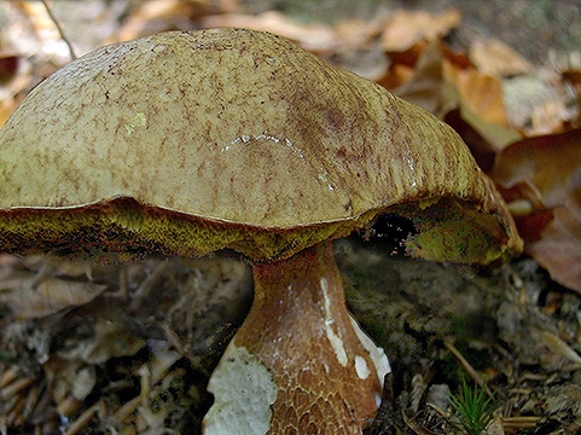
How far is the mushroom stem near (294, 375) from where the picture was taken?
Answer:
approx. 23.3 cm
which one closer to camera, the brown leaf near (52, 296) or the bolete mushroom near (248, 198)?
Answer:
the bolete mushroom
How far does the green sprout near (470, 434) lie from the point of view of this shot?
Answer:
approx. 22.5 cm
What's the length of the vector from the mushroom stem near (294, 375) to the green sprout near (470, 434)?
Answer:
approx. 4.9 cm
